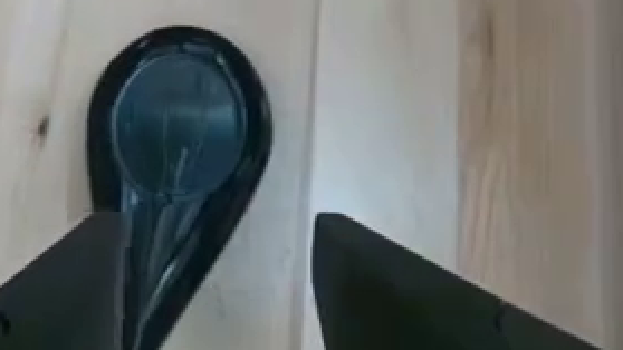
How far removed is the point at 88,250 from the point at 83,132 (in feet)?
0.38

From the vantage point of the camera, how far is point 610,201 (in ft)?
0.78

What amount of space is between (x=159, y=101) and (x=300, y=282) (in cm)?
6.3

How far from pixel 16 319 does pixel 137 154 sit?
124 mm

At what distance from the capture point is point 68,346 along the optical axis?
0.221 ft

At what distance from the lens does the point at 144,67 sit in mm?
196

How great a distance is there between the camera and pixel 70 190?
19.2cm

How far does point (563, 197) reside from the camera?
0.766 ft

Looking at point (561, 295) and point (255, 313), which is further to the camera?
point (561, 295)

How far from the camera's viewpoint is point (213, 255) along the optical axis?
18.9 centimetres

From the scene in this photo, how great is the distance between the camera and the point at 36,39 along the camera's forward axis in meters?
0.20

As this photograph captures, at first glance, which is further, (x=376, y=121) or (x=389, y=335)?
(x=376, y=121)

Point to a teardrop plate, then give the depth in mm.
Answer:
(177, 148), 192 mm

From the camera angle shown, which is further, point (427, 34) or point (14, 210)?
point (427, 34)

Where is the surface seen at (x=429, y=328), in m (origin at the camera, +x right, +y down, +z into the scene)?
(0.011, 0.015, 0.076)

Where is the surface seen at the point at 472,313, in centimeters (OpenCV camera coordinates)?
(1.6, 1.4, 8.0)

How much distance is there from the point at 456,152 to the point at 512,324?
0.15 m

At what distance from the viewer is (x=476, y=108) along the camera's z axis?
0.23 metres
